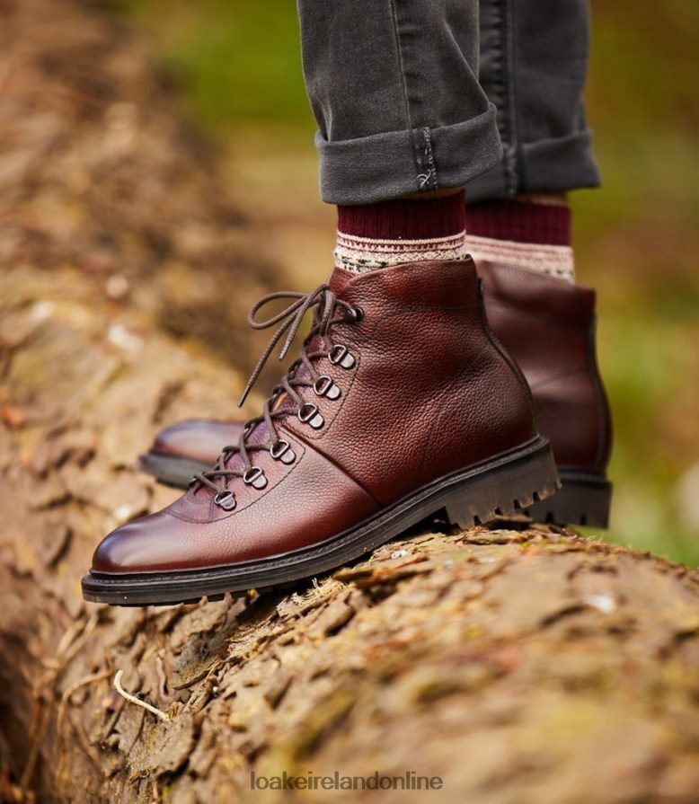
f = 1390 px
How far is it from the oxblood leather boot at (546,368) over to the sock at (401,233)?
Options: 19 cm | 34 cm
19 cm
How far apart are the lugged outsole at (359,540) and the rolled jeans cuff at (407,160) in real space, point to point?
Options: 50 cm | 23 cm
23 cm
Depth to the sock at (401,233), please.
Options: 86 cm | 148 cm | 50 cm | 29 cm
86 cm
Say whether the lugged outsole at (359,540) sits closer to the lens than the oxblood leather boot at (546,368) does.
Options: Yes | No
Yes
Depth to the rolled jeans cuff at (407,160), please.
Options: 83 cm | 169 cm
83 cm
